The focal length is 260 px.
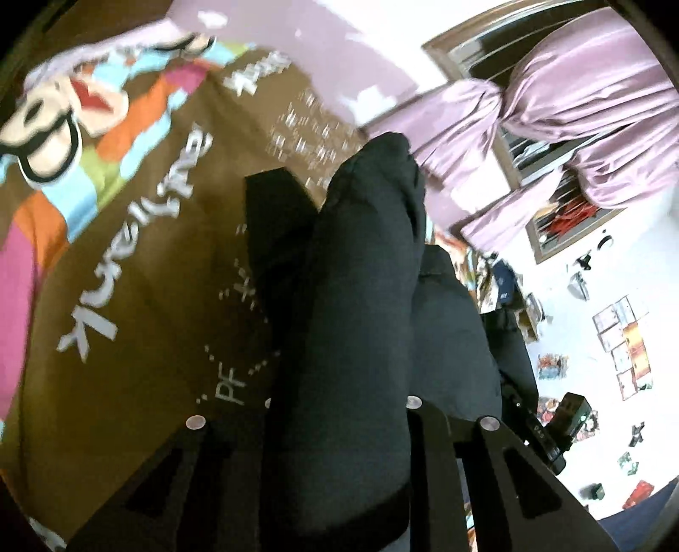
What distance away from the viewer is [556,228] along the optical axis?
1.358 m

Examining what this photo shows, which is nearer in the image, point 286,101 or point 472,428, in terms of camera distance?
point 472,428

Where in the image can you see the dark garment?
[361, 297]

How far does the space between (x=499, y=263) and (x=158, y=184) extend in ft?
5.981

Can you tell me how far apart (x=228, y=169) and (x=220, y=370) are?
27.0cm

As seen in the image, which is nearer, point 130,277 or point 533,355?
point 130,277

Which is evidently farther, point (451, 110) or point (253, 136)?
point (451, 110)

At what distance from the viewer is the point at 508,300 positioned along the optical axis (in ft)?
4.643

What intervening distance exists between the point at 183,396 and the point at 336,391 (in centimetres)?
16.9

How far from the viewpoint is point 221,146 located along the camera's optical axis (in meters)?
0.332

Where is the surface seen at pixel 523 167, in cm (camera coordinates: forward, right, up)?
(108.1, 102.1, 67.0)

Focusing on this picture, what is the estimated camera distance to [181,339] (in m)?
0.193

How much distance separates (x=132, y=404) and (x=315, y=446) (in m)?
0.185

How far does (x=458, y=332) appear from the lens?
0.173 m

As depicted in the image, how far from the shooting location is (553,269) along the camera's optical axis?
5.588 ft

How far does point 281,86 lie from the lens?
0.483m

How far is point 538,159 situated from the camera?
100.9cm

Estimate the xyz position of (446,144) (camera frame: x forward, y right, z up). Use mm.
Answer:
(853, 414, 558)
